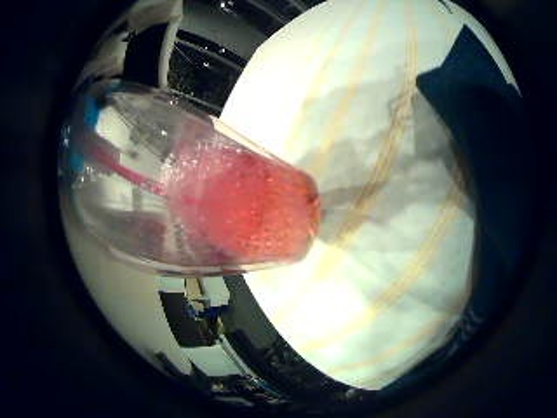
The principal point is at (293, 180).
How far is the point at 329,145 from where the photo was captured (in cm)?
13.9

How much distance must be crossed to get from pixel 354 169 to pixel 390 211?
0.05m

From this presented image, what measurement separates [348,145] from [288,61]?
0.32 meters

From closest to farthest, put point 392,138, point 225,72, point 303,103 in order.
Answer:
point 392,138 < point 303,103 < point 225,72

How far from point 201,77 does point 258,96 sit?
304.1 centimetres

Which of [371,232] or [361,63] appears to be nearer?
[371,232]

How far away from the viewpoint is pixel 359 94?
126 mm

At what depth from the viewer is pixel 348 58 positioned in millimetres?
148

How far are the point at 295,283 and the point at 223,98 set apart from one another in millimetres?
3564

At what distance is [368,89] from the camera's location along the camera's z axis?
4.68 inches

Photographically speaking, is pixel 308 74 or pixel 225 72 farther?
pixel 225 72

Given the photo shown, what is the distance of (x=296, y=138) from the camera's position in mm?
179

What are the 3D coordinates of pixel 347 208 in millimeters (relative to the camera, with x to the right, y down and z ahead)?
(45, 31, 110)

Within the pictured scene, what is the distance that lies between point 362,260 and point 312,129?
15.1 centimetres

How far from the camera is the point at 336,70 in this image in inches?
6.25

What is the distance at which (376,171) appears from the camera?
3.93 inches

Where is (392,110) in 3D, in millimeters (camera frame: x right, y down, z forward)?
(89, -58, 98)

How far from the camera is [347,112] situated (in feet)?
0.43

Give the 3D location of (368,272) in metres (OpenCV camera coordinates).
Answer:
(0.058, 0.081, 0.082)

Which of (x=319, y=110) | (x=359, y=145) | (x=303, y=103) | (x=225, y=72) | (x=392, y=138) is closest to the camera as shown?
(x=392, y=138)

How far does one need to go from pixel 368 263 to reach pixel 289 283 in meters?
0.10

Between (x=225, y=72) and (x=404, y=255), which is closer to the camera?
(x=404, y=255)

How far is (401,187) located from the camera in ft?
0.28
